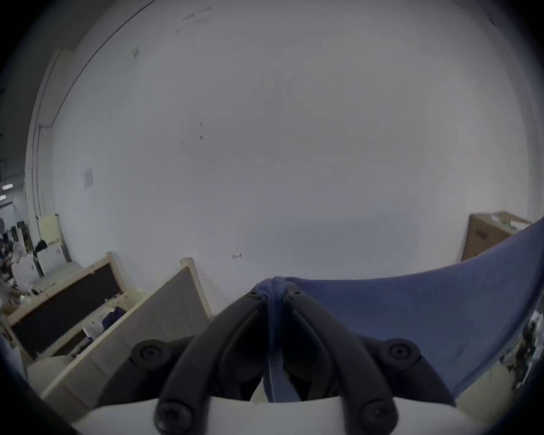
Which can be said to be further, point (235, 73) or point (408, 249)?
point (408, 249)

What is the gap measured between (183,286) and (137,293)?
826 mm

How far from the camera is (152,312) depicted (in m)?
0.48

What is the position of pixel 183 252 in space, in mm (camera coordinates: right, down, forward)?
(-463, 185, 809)

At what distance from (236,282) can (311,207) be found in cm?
50.5

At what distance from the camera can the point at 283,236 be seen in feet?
2.26

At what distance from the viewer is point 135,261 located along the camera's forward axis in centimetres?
92.6

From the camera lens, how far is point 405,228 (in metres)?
0.59

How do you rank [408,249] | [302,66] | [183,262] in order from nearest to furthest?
[302,66] < [408,249] < [183,262]

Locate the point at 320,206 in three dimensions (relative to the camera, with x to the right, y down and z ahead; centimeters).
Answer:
(18.2, -4.3, 63.1)

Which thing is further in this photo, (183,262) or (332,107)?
(183,262)

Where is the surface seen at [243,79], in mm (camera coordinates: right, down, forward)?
(-120, -560, 544)

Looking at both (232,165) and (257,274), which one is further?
(257,274)

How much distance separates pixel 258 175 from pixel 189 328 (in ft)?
2.56

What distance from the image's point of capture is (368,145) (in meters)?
0.54

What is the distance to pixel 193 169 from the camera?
0.68 meters

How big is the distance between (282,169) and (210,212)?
0.36 metres

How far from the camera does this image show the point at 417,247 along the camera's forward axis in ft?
1.94

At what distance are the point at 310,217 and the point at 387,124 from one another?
483 millimetres

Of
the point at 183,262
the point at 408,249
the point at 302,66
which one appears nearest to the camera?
the point at 302,66

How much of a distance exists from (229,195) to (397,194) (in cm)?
68.7

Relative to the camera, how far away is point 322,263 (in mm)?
690

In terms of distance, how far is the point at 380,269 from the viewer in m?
0.65
